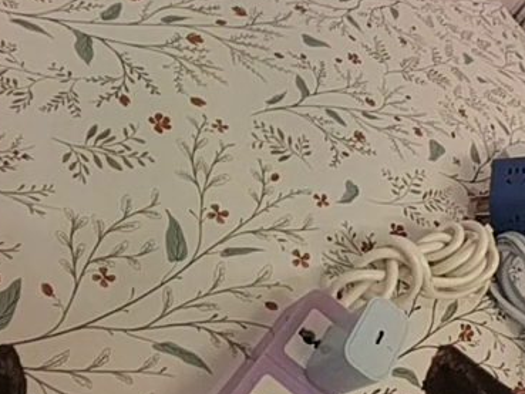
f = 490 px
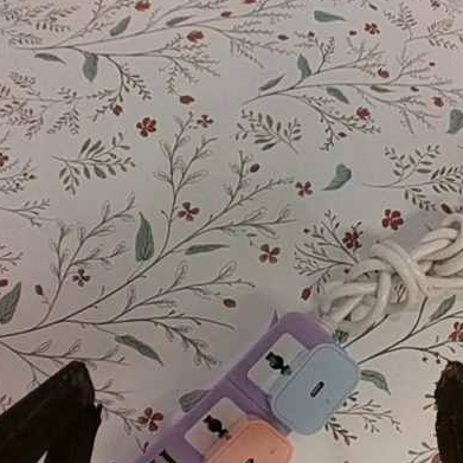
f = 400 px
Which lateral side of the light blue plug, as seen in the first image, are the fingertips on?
left
